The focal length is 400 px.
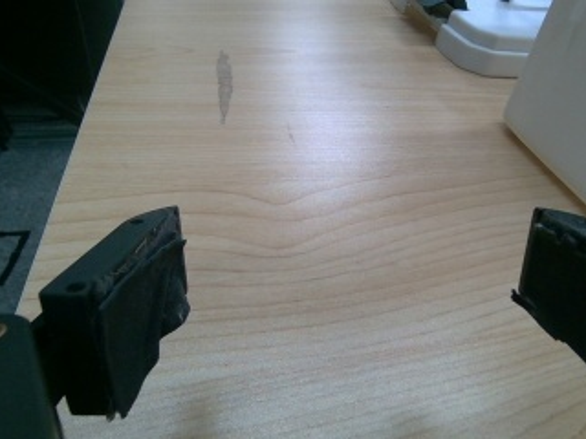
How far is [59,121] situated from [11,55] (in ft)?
0.938

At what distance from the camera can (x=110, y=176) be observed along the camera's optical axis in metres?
0.233

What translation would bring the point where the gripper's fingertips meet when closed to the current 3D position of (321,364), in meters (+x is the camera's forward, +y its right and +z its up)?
(0.045, -0.004, -0.050)

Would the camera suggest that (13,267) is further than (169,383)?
Yes

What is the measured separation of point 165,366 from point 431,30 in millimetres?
497

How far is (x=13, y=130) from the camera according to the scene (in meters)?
1.455

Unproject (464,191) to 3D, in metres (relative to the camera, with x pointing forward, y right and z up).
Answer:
(0.247, 0.109, 0.018)

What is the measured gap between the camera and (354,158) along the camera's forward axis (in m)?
0.265

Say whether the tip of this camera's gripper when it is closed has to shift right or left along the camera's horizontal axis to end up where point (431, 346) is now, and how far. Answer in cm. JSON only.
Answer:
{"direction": "right", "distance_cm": 4.3}

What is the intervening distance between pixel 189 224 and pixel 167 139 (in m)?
0.081

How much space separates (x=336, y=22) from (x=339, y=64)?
129mm

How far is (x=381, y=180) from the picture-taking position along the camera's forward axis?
0.249 meters

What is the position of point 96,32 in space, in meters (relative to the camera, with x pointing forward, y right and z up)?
(1.252, -0.606, 0.580)

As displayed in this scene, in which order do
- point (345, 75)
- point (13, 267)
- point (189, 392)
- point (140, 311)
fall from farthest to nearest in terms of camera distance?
point (13, 267), point (345, 75), point (189, 392), point (140, 311)

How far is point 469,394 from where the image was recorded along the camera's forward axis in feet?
0.496

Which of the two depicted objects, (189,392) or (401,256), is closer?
(189,392)

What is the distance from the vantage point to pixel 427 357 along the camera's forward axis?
0.162 meters

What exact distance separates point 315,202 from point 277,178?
3.0cm

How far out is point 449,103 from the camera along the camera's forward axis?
33.8 cm

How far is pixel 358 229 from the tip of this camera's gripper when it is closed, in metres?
0.105

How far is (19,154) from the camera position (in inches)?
54.40

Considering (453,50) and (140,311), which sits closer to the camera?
(140,311)

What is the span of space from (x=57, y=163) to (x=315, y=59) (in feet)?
4.166

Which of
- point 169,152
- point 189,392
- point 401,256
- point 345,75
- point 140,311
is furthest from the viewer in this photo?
point 345,75

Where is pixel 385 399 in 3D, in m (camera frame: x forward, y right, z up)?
(0.149, 0.035, -0.069)

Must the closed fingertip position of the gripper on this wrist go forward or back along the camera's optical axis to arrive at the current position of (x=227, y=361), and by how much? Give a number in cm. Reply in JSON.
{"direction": "forward", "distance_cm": 4.4}

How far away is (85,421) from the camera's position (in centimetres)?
12.0
